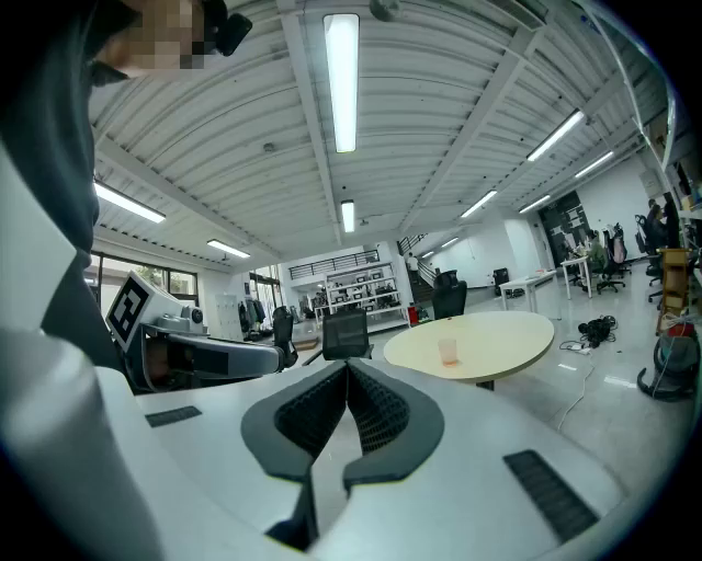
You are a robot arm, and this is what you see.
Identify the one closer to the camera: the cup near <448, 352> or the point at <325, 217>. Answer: the cup near <448, 352>
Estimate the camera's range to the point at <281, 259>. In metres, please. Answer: 4.830m
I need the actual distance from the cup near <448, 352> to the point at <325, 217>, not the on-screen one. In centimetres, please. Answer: 352.0cm
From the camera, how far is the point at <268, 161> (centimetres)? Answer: 173.0cm
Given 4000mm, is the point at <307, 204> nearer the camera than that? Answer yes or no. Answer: yes
